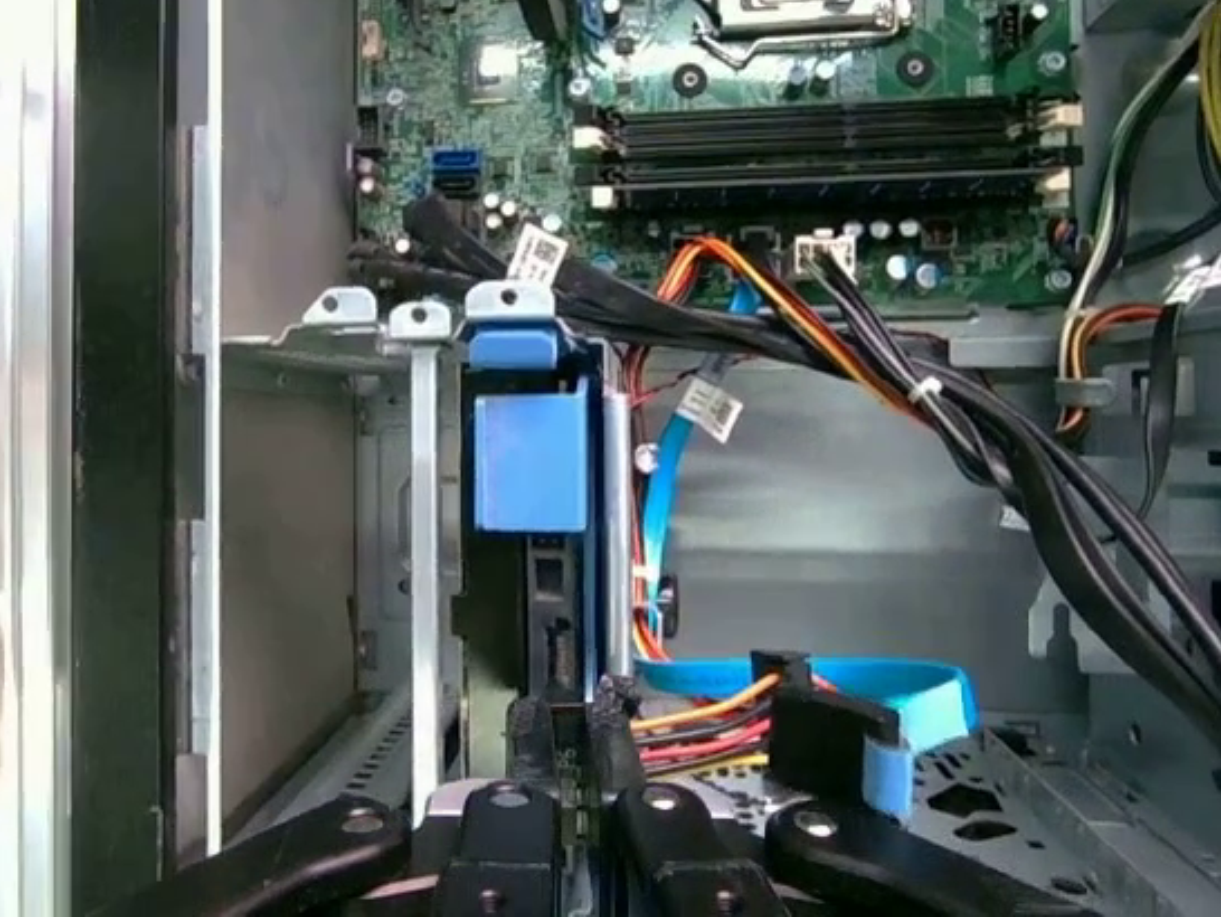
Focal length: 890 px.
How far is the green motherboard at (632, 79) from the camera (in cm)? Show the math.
Actual span ≈ 24.6 cm
Edge pixels: (358, 79), (1074, 79)
Span in pixels = 1074 - 358 = 716 px
Depth = focal length · actual span / span in pixels = 890 · 24.6 / 716 = 30.6 cm
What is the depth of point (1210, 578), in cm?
28.5
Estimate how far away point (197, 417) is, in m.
0.17
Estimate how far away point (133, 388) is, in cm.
16.5
